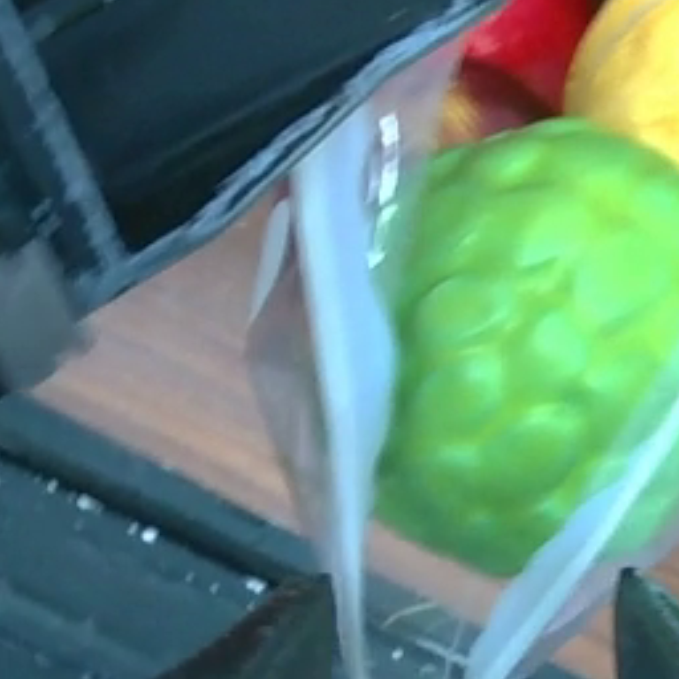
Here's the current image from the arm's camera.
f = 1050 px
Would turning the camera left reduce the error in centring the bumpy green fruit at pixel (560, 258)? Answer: no
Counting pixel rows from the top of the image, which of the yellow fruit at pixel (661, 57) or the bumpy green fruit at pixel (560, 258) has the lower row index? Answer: the yellow fruit
